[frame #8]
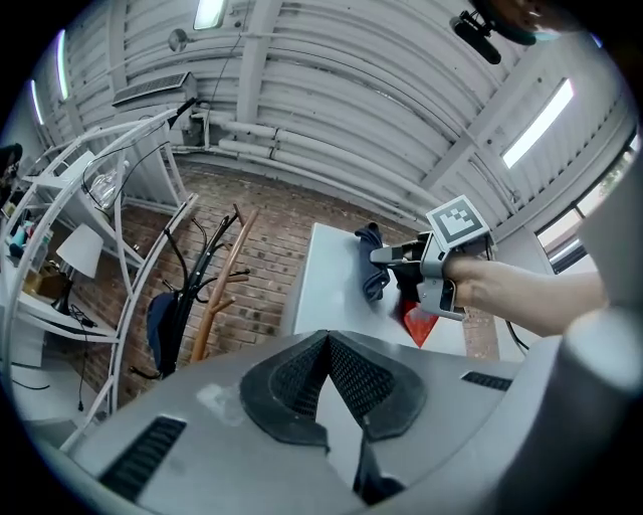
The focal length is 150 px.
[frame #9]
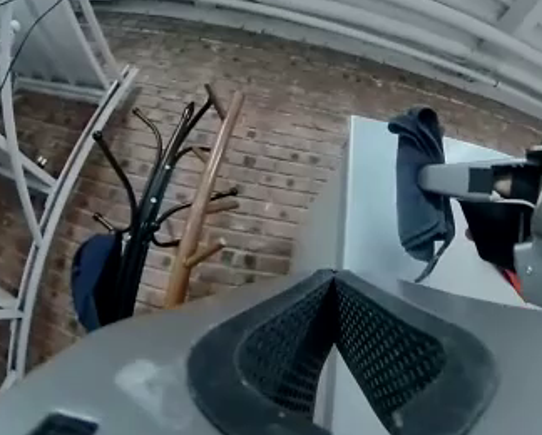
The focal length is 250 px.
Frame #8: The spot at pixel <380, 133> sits 113.9 centimeters from the camera.
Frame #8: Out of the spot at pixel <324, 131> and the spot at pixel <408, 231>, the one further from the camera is the spot at pixel <408, 231>.
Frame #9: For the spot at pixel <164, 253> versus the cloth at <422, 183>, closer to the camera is the cloth at <422, 183>.
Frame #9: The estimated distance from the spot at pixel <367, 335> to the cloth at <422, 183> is 16.9 centimeters.
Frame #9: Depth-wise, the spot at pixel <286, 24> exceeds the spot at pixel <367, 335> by 104.9 centimeters.
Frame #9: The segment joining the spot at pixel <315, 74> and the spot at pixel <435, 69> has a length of 80.7 centimeters.
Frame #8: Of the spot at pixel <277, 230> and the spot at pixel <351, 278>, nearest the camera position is the spot at pixel <351, 278>.
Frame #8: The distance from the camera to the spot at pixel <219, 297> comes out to 39.0 centimeters.
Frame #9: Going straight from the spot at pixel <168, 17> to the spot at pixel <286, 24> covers 70.2 centimeters.
